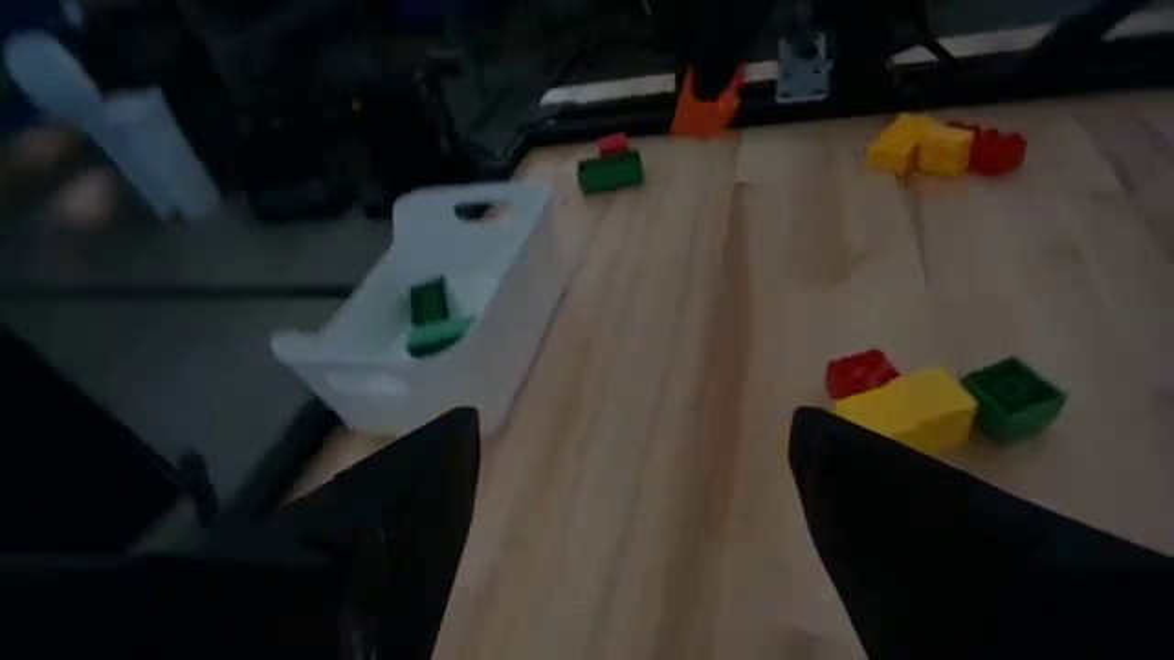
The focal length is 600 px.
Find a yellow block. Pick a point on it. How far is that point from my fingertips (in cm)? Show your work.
Where the fingertips would meet: pixel (646, 438), depth ~ 11.0 cm
Yellow block: pixel (890, 156), depth ~ 50.0 cm
Ahead = object depth - fingertip depth = 50.0 - 11.0 = 39.0 cm
Right of the fingertips ~ 24.4 cm
Down from the fingertips ~ -17.0 cm
Straight-line distance = sqrt(ahead**2 + right**2 + down**2) = sqrt(39.0**2 + 24.4**2 + (-17.0)**2) = 49.0 cm
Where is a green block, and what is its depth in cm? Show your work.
Location: (1020, 400)
Edge pixels: (1002, 362), (1031, 433)
Size in the image = sqrt((1031 - 1002)**2 + (433 - 362)**2) = 77 px
True size ~ 3.8 cm
Distance from the camera = focal length * true size / size in the image = 600 * 3.8 / 77 = 29.6 cm
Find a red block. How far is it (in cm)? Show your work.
Location: (863, 373)
Edge pixels: (826, 382), (890, 364)
Size in the image = sqrt((890 - 826)**2 + (382 - 364)**2) = 66 px
True size ~ 3.5 cm
Distance from the camera = focal length * true size / size in the image = 600 * 3.5 / 66 = 31.8 cm
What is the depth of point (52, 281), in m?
2.991
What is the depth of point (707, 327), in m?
0.414
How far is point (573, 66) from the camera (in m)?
3.558
